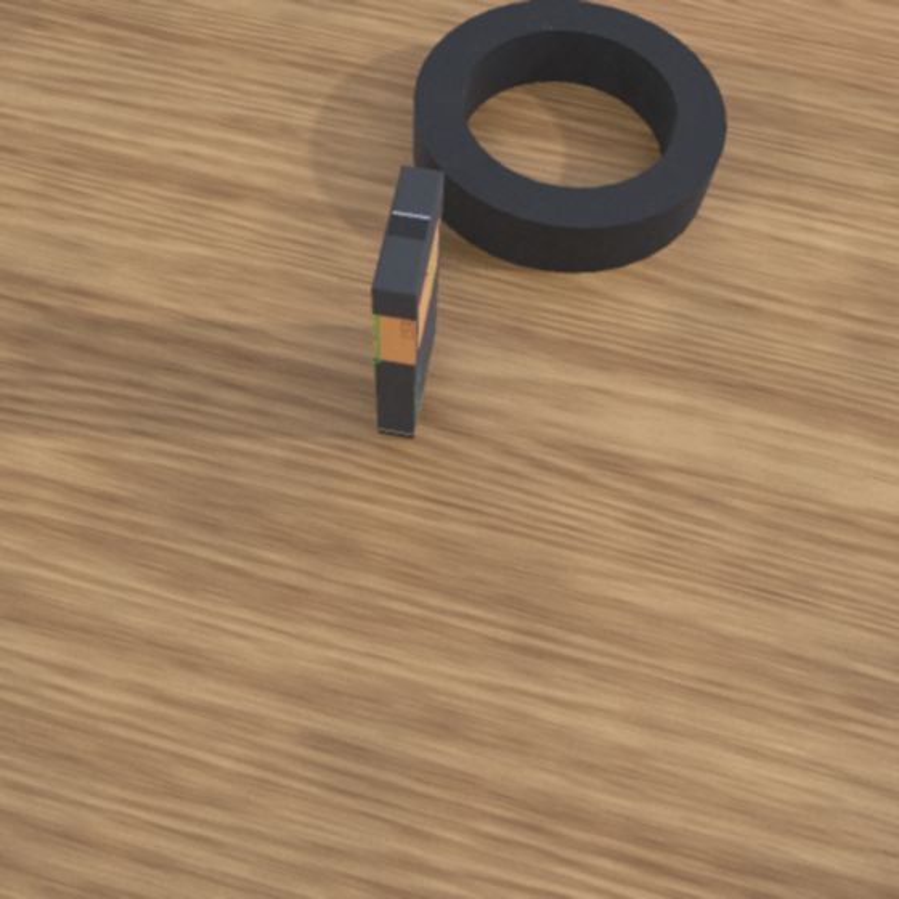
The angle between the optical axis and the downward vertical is 28 degrees.
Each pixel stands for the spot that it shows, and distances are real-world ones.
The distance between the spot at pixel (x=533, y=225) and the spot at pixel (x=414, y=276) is 9.2 cm.
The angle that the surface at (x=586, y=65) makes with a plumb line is 0 degrees.
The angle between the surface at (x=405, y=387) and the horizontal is 90 degrees.
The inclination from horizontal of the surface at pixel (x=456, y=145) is 0 degrees.
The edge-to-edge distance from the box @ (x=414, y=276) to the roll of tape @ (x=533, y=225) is 3.8 cm.
